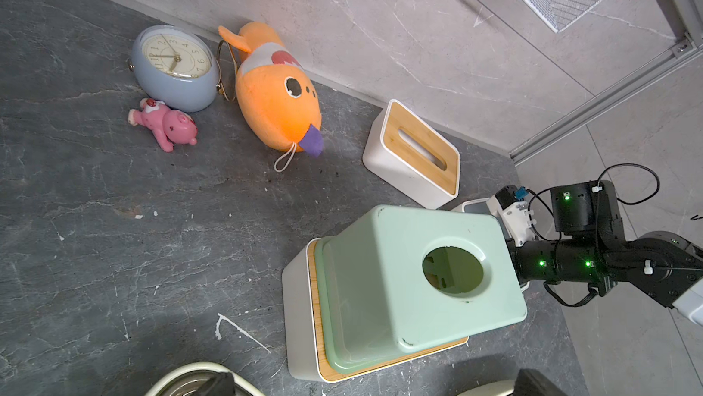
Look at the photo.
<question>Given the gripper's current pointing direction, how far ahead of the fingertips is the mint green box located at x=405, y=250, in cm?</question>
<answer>13.4cm</answer>
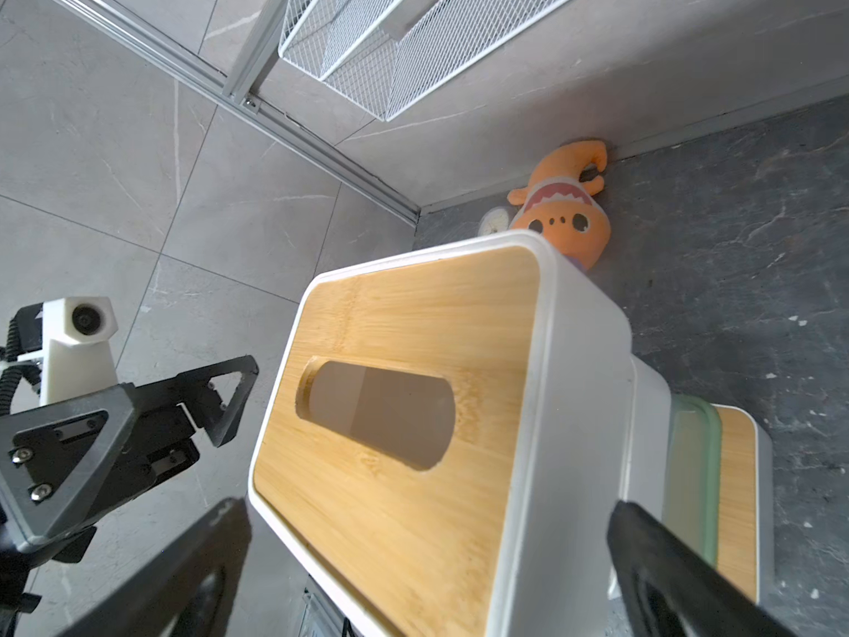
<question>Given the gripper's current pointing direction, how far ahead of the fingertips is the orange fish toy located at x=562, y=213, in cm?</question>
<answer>39.2cm</answer>
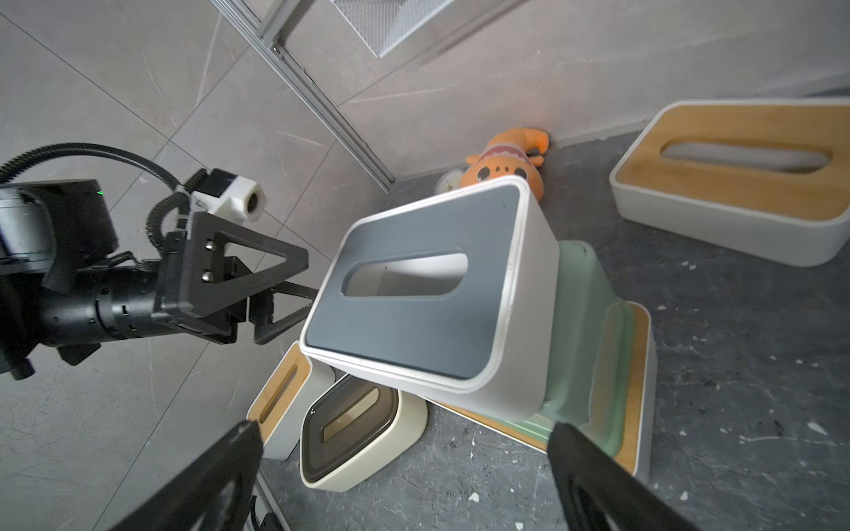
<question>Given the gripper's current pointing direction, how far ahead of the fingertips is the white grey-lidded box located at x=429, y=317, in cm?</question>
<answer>7.7cm</answer>
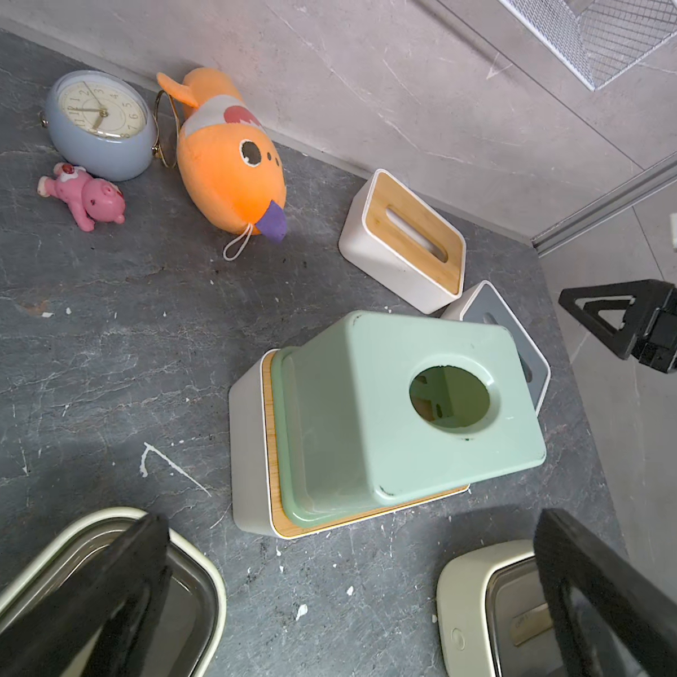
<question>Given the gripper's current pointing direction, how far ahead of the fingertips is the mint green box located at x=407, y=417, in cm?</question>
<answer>11.6cm</answer>
